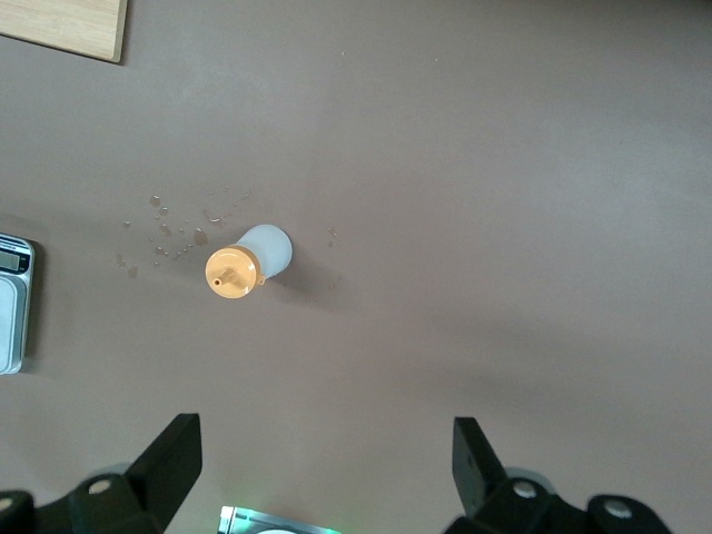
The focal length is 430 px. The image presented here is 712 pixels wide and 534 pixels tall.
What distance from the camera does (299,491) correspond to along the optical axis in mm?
673

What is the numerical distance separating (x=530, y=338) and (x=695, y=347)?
236mm

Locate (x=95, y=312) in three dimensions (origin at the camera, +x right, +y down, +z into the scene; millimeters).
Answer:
(-385, 63, 623)

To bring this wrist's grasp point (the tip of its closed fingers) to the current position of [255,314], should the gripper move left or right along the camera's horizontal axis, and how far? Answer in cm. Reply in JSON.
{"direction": "left", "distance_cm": 13.7}

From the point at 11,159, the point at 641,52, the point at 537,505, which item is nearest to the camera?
the point at 537,505

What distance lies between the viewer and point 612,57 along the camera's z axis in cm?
53.7

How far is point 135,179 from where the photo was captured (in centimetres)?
58.4

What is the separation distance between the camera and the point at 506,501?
3.94 inches

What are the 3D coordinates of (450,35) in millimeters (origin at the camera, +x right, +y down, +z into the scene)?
(115, -294, 537)

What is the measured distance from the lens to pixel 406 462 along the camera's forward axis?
25.84 inches

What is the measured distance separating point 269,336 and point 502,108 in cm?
44.3

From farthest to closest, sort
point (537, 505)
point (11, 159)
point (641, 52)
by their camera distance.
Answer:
point (11, 159), point (641, 52), point (537, 505)

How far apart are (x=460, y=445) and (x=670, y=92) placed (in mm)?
613

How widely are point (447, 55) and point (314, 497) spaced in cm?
67.1

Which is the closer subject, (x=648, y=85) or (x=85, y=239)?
(x=648, y=85)

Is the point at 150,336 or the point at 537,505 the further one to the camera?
the point at 150,336

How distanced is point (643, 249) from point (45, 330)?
0.863m

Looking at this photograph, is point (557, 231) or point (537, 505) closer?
point (537, 505)

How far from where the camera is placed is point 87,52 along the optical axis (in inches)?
21.38

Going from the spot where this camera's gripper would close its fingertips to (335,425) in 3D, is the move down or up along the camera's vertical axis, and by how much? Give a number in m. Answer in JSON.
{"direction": "down", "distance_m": 0.176}

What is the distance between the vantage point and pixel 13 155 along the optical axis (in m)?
0.582

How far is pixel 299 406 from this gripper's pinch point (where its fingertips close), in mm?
507

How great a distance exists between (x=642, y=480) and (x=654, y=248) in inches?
14.05

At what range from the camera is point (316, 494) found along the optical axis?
673mm

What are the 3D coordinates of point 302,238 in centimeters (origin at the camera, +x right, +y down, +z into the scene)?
(-7.8, -4.2, 59.3)

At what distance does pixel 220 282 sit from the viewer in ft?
1.366

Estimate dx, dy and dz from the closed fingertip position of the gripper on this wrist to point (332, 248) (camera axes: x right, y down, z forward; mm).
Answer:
(-26, -88, 431)
